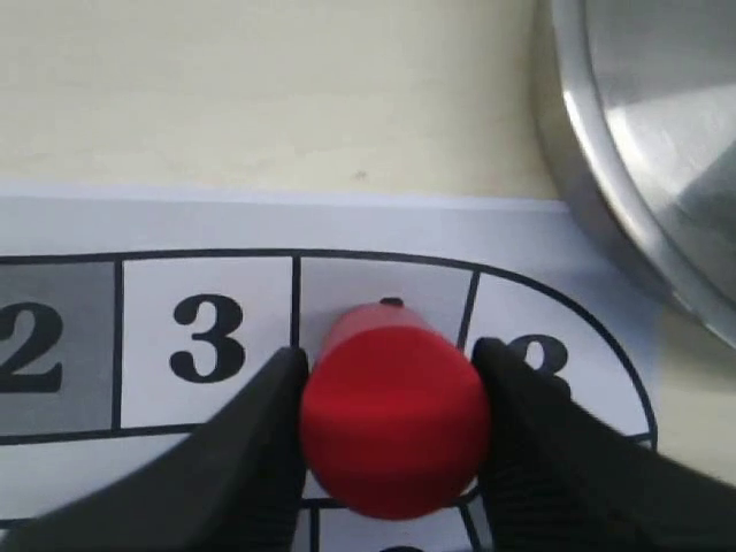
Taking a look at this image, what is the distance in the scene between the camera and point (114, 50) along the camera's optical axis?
0.152 meters

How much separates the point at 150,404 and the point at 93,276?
3.6 cm

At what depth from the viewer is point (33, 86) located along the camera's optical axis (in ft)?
0.493

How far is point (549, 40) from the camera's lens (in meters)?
0.123

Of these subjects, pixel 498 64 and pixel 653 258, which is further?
pixel 498 64

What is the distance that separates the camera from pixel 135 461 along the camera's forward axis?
148 millimetres

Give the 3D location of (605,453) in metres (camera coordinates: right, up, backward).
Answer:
(0.030, -0.025, -0.072)

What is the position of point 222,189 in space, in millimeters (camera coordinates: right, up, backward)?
(-39, 17, -153)

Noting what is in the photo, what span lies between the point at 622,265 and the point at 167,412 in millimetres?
123

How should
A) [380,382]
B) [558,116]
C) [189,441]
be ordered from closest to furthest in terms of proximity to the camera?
[189,441]
[380,382]
[558,116]

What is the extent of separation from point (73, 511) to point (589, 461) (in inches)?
2.32

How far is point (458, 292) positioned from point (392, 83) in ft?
0.201

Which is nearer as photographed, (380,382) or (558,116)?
(380,382)

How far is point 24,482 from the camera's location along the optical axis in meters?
0.146

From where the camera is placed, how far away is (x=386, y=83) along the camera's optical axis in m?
0.159

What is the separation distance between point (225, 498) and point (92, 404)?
4.05 inches

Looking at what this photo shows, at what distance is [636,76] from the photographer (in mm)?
164

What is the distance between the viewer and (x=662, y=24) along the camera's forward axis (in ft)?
0.541

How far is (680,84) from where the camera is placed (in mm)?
165

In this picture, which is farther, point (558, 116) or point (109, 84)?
point (109, 84)

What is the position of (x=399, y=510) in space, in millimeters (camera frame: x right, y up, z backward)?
(6, -45, -101)

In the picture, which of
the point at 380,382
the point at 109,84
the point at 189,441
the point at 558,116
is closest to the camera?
the point at 189,441

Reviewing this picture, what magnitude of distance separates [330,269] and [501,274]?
4.8 centimetres
